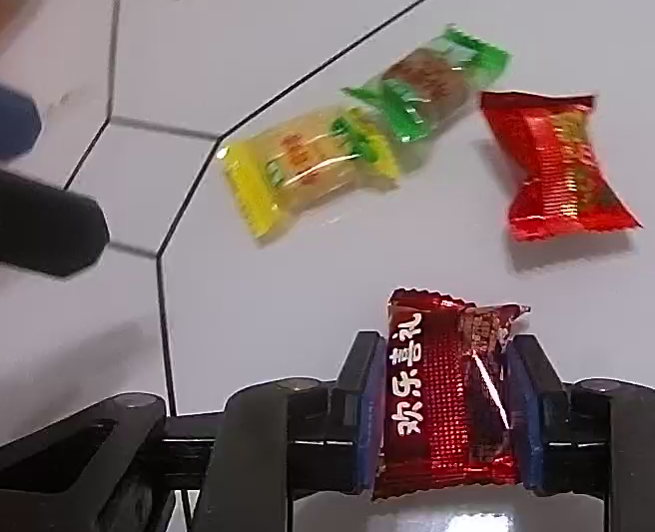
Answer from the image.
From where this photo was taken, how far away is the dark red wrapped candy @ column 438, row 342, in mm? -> 143 mm
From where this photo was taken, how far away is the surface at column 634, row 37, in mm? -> 220 mm
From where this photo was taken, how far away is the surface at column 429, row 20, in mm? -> 238 mm
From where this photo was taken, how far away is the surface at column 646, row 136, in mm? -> 198 mm
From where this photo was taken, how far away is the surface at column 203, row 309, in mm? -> 193 mm
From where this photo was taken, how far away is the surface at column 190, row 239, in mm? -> 206 mm
